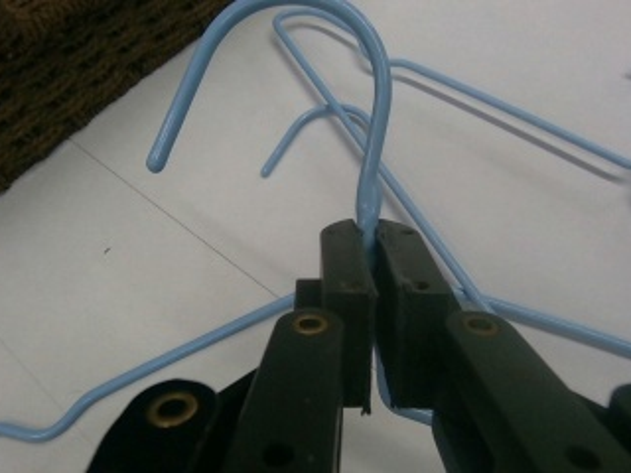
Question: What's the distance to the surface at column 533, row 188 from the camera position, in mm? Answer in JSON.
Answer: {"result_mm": 205}

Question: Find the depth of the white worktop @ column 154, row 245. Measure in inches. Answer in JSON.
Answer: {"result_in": 8.3}

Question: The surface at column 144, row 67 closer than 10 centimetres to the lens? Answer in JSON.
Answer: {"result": false}

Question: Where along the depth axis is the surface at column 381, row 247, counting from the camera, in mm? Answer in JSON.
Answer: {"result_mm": 96}

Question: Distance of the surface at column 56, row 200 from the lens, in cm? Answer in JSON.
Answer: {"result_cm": 23.0}

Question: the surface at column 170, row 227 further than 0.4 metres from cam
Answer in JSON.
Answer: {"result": false}

